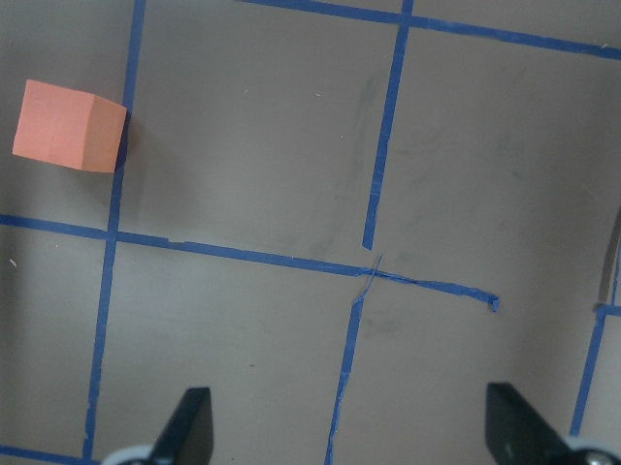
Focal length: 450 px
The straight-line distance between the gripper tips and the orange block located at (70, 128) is 323 millimetres.
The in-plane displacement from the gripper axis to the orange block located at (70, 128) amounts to 209 millimetres left and 121 millimetres up.
